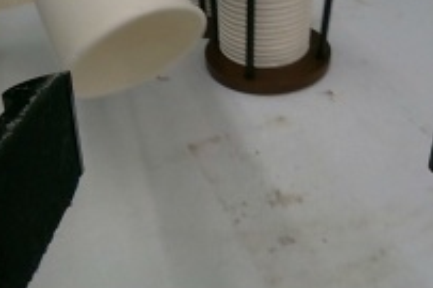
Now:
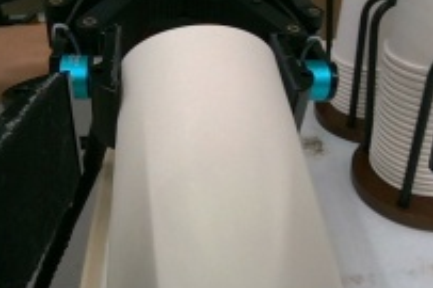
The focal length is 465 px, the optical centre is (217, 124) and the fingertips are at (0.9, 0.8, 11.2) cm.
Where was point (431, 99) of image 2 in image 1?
out of view
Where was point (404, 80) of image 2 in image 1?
out of view
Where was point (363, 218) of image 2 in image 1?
[218, 95]
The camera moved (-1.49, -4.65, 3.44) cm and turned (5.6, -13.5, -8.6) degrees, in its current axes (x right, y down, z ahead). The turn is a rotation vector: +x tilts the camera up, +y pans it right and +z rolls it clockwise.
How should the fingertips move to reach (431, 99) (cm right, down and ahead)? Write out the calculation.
Match in image 1: out of view, so can't triangulate
Depth by eye ≈ 26.9 cm
Right of the camera = (x - centre x) × depth / focal length = (431 - 217) × 26.9 / 465 = 12.4 cm
Down from the camera = (y - centre y) × depth / focal length = (99 - 124) × 26.9 / 465 = -1.4 cm
Offset = (right, down, depth) - fingertips = (12.4, -1.4, 26.9) - (0.9, 0.8, 11.2) = (11.5, -2.2, 15.7) cm
If I closed now, would that point be between the fingertips? no
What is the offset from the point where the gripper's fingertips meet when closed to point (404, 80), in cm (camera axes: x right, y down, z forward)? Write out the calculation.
Match in image 1: out of view, so can't triangulate
Depth by eye ≈ 29.2 cm
Right of the camera = (x - centre x) × depth / focal length = (404 - 217) × 29.2 / 465 = 11.7 cm
Down from the camera = (y - centre y) × depth / focal length = (80 - 124) × 29.2 / 465 = -2.8 cm
Offset = (right, down, depth) - fingertips = (11.7, -2.8, 29.2) - (0.9, 0.8, 11.2) = (10.8, -3.6, 18.0) cm
If I closed now, would that point be between the fingertips? no
